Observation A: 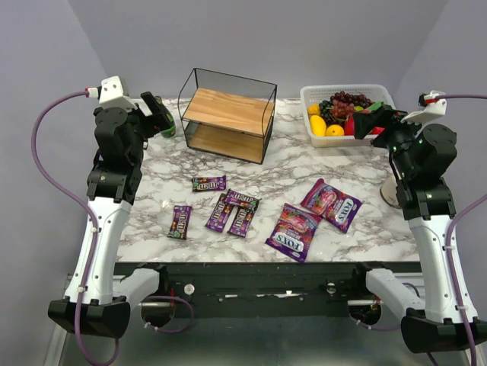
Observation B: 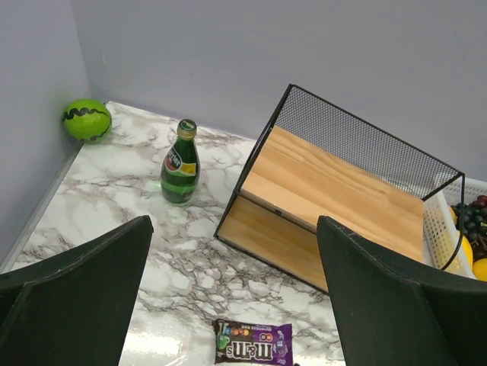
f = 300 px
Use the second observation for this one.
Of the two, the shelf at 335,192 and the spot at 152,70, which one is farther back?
the spot at 152,70
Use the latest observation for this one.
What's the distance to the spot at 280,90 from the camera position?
about 59.4cm
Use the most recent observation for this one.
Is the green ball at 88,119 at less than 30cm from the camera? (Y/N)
N
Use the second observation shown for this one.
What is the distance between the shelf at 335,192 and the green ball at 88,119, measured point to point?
about 44.8cm
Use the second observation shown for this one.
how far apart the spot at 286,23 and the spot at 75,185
about 46.1cm
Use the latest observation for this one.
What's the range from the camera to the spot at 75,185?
about 53.5cm
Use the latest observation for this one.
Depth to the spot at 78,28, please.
about 53.3cm
